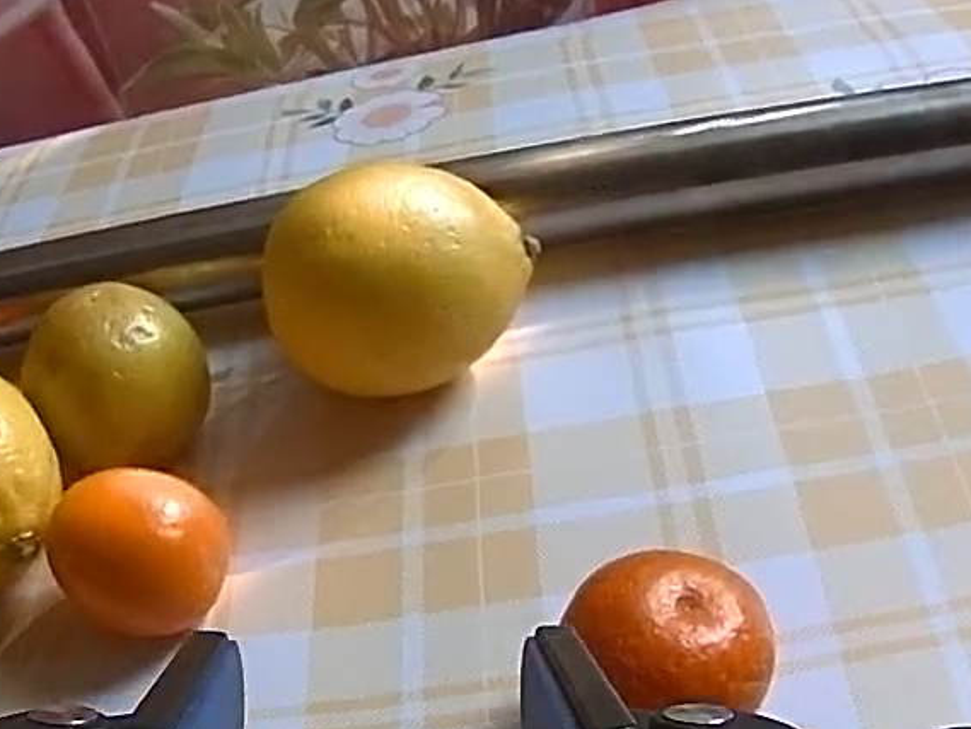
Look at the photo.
| the big lemon at (x=396, y=270) est. width | 6.2 cm. |
| grip width for the smaller orange at (x=140, y=548) | 4.0 cm. |
| depth reading for the smaller orange at (x=140, y=548) | 25.9 cm. |
